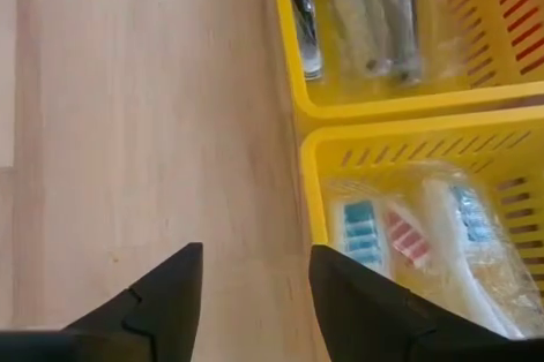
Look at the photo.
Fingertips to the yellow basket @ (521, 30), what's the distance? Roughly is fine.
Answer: 6 inches.
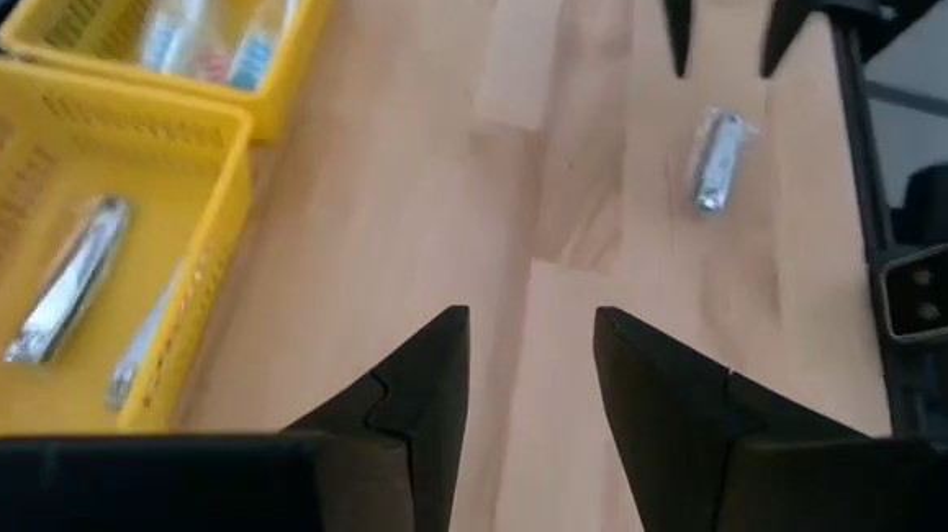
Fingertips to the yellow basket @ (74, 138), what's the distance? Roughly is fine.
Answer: 10 inches.
